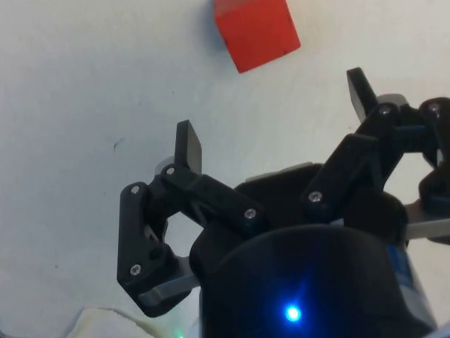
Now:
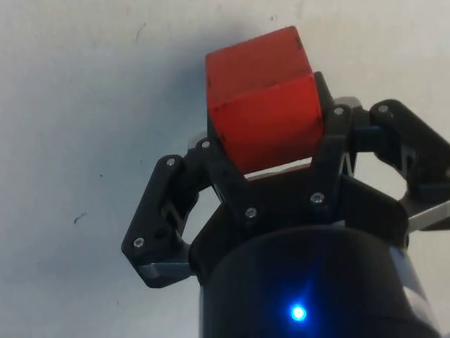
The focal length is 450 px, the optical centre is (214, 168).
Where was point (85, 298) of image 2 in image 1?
[117, 222]
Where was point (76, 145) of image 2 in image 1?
[120, 75]
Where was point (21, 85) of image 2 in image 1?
[81, 17]
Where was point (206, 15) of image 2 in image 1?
out of view
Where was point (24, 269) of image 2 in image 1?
[68, 190]
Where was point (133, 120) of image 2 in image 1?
[169, 54]
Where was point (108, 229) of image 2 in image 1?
[142, 156]
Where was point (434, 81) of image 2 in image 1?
[427, 30]
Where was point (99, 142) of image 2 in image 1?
[139, 72]
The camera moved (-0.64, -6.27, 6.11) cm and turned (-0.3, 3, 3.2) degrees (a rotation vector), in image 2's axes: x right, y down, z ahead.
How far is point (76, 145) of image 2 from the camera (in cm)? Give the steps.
Match in image 1: (120, 75)
Lens distortion: small
Without the rotation = (120, 75) rotated by (0.3, -3, -3.2) degrees = (90, 77)
Parallax in y = 77 - 145 = -68 px
Pixels from centre = 77 - 168 = -91 px
Depth = (focal length * move down - pixels from centre * move ahead) / parallax = (450 * (-6.27) - (-91) * 6.11) / (-68) = (-2821.5 - (-556.01)) / (-68) = -2265.49 / (-68) = 33.3 cm
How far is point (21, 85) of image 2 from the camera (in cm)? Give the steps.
Match in image 1: (81, 17)
Lens distortion: small
Without the rotation = (81, 17) rotated by (0.3, -3, -3.2) degrees = (46, 20)
Parallax in y = 20 - 85 = -65 px
Pixels from centre = 20 - 168 = -148 px
Depth = (focal length * move down - pixels from centre * move ahead) / parallax = (450 * (-6.27) - (-148) * 6.11) / (-65) = (-2821.5 - (-904.28)) / (-65) = -1917.22 / (-65) = 29.5 cm
